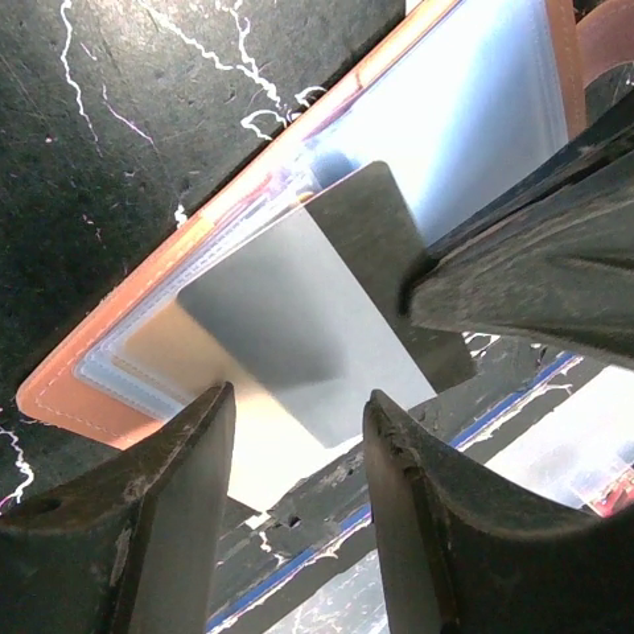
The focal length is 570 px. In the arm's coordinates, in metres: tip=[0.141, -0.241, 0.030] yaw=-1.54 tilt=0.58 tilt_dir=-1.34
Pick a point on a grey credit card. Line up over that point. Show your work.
Grey credit card: at (307, 330)
Where the gripper would land: (279, 374)
Offset right in the picture ≈ 0.008 m
Offset up in the picture ≈ 0.014 m
Picture right, in the arm's axes = (cos(yaw), sin(yaw)) = (cos(-1.54), sin(-1.54)) = (0.031, -1.000)
Picture up, in the arm's axes = (-sin(yaw), cos(yaw)) = (1.000, 0.031)
Move = offset right × picture right + offset up × picture up = 0.008 × (0.031, -1.000) + 0.014 × (1.000, 0.031) = (0.014, -0.008) m
Target = tip + move = (0.141, -0.241) + (0.014, -0.008) = (0.155, -0.249) m
Length of the move = √(0.014² + (-0.008)²) = 0.016 m
Lined up to begin with (within 0.02 m)? 0.016 < 0.02, so yes
